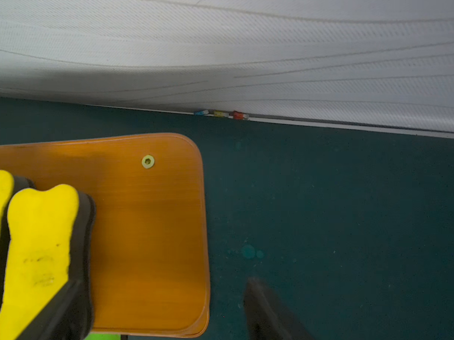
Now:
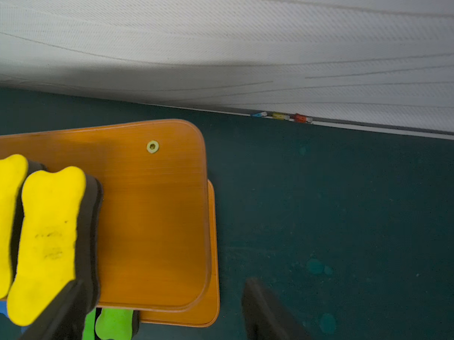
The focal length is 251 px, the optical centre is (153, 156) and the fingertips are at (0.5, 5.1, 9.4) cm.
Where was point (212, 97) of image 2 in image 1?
[156, 97]
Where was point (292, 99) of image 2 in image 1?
[228, 98]
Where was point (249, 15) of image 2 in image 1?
[172, 19]
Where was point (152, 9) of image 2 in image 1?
[82, 12]
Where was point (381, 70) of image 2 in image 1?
[296, 69]
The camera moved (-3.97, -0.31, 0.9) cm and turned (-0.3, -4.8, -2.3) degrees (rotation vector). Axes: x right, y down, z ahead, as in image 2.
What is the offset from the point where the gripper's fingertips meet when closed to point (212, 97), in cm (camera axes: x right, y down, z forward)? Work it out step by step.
Match in image 1: (156, 97)
Lens distortion: small
Corrected for the turn = (156, 97) rotated by (0.3, 4.8, 2.3) degrees = (180, 96)
Disparity in x = 180 - 212 = -32 px
Pixels from centre = 180 - 153 = 27 px
Depth = (focal length * move right - pixels from centre * move ahead) / disparity = (251 * (-3.97) - 27 * 0.9) / (-32) = (-996.47 - 24.3) / (-32) = -1020.77 / (-32) = 31.9 cm
Right of the camera: about 7.5 cm
Down from the camera: about -7.1 cm
From the fingertips = (right, down, depth) - fingertips = (7.5, -7.1, 31.9) - (0.5, 5.1, 9.4) = (7.0, -12.2, 22.5) cm
If I closed now, would that point be between the fingertips? no
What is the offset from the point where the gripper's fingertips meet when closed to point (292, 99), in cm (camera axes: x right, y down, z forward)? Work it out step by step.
Match in image 1: (228, 98)
Lens distortion: small
Corrected for the turn = (228, 98) rotated by (0.3, 4.8, 2.3) degrees = (254, 98)
Disparity in x = 254 - 292 = -38 px
Pixels from centre = 254 - 153 = 101 px
Depth = (focal length * move right - pixels from centre * move ahead) / disparity = (251 * (-3.97) - 101 * 0.9) / (-38) = (-996.47 - 90.9) / (-38) = -1087.37 / (-38) = 28.6 cm
Right of the camera: about 15.8 cm
Down from the camera: about -6.1 cm
From the fingertips = (right, down, depth) - fingertips = (15.8, -6.1, 28.6) - (0.5, 5.1, 9.4) = (15.3, -11.2, 19.2) cm
If I closed now, would that point be between the fingertips? no
